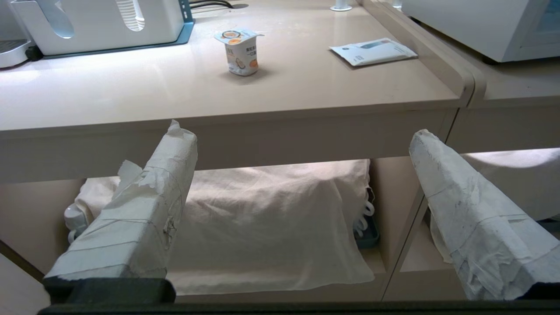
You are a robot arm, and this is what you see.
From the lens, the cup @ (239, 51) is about 437 millimeters away.
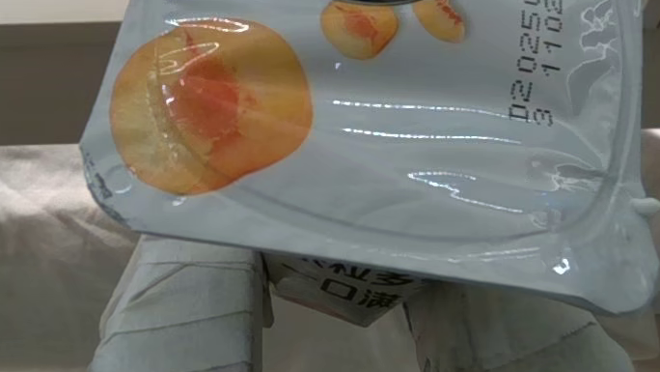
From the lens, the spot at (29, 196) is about 668 millimeters away.
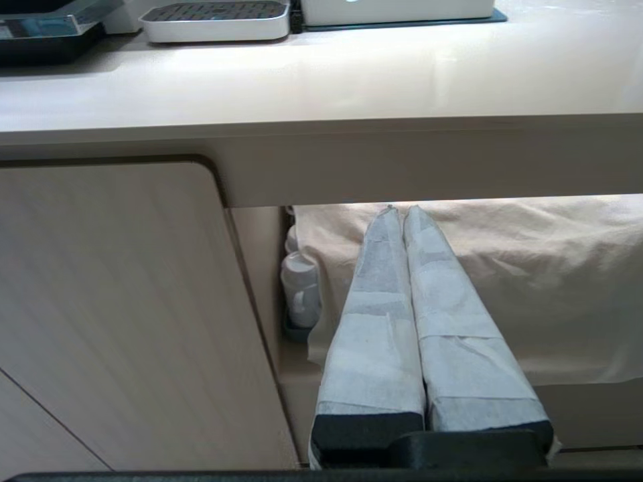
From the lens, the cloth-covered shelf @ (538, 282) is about 706 millimeters away.
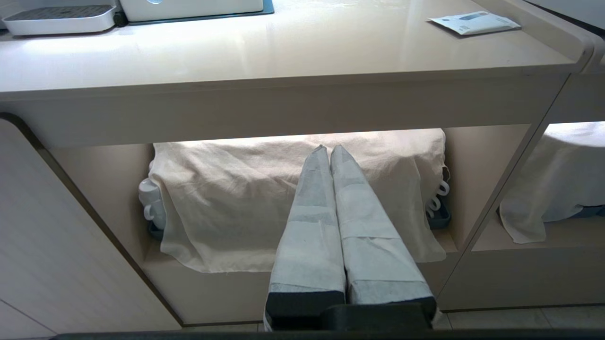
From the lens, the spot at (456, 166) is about 757 millimeters away.
